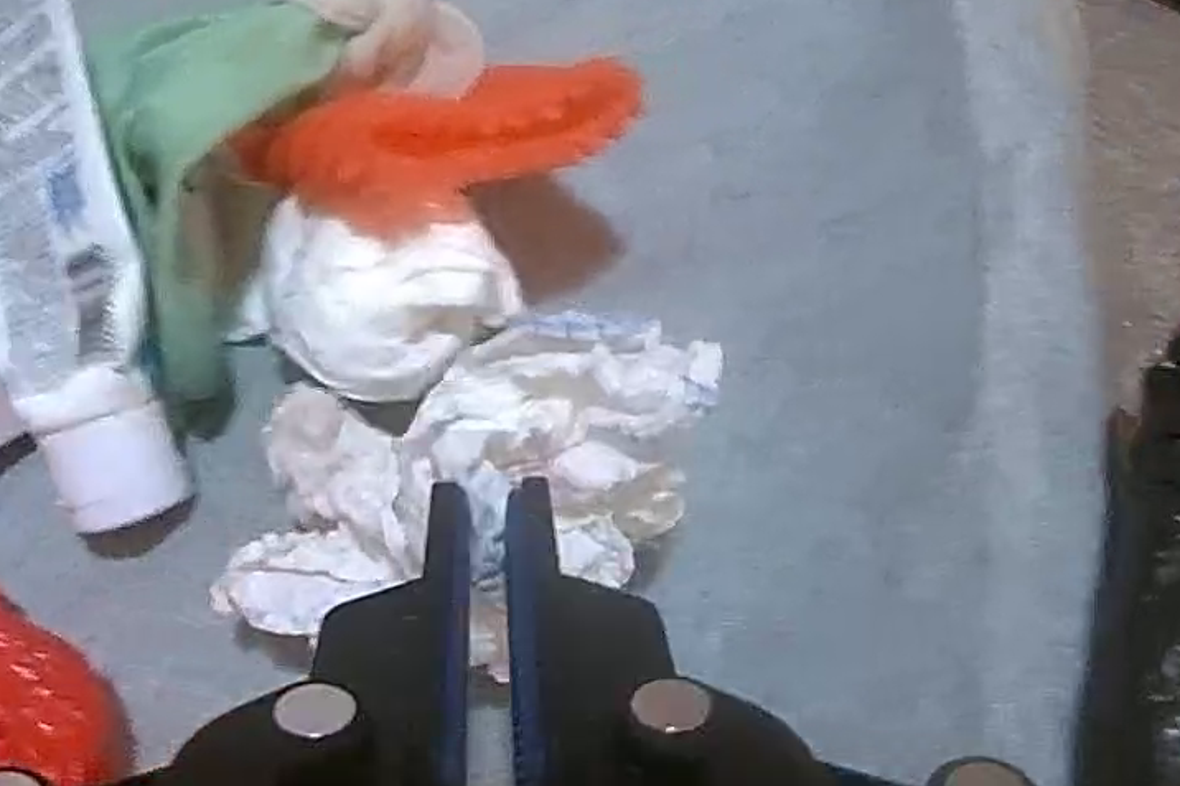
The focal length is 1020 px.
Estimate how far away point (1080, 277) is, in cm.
17.1
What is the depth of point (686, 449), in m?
0.183
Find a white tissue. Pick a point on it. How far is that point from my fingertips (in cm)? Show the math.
Where the fingertips would meet: at (492, 530), depth ≈ 12.9 cm
White tissue: at (368, 313), depth ≈ 18.0 cm
Forward = object depth − fingertip depth = 18.0 − 12.9 = 5.1 cm
Right of the fingertips ≈ -2.2 cm
Down from the fingertips ≈ -2.5 cm
Straight-line distance = √(forward² + right² + down²) = √(5.1² + (-2.2)² + (-2.5)²) = 6.1 cm
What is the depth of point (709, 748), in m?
0.071
